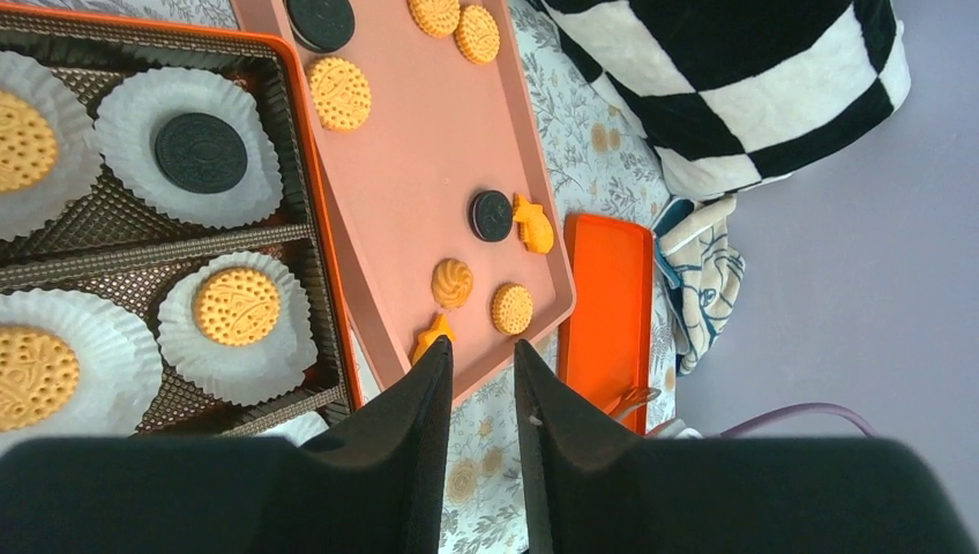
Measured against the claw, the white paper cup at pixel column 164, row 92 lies left.
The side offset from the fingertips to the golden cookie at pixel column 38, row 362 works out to 21.1 centimeters left.
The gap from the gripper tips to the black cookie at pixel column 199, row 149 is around 22.9 centimeters.
